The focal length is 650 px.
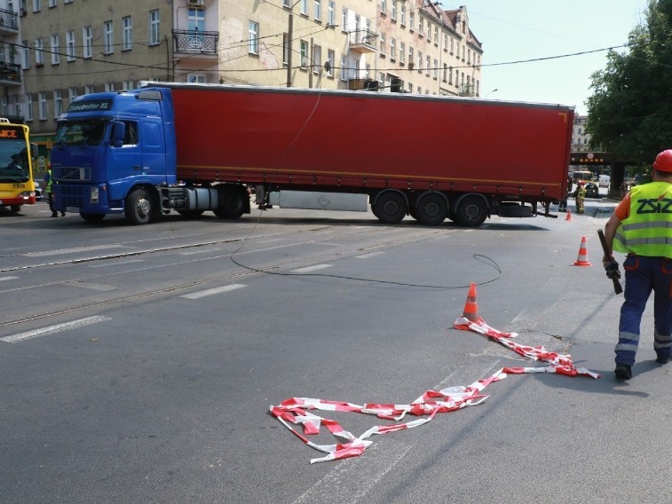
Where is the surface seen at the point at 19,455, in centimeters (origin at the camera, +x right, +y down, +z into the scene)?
(-171, 110, 355)

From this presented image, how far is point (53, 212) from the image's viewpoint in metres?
19.9

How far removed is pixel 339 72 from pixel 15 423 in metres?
42.7

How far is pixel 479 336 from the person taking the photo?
6351mm

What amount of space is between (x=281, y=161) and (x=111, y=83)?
20.7m

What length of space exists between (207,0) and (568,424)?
32.4 meters

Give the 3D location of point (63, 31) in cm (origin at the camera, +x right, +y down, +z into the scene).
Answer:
(-1631, -1321, 3922)

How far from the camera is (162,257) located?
1154 centimetres

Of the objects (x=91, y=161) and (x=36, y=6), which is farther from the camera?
(x=36, y=6)

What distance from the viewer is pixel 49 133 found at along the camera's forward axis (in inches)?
1609

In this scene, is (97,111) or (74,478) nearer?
(74,478)

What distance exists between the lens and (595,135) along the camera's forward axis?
128ft

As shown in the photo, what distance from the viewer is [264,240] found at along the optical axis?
48.0ft

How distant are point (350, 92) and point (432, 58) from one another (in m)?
47.0

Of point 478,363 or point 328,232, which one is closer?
point 478,363

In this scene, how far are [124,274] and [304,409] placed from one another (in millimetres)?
6137

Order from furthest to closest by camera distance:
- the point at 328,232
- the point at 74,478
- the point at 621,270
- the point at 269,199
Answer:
1. the point at 269,199
2. the point at 328,232
3. the point at 621,270
4. the point at 74,478

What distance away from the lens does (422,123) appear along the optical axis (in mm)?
19879

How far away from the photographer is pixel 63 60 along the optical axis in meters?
39.2

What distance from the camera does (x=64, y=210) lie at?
17.5m

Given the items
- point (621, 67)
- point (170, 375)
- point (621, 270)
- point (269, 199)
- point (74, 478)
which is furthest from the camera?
point (621, 67)

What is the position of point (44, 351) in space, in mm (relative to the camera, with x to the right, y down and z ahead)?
(-2468, 847, 5557)

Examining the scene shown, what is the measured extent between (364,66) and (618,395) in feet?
152
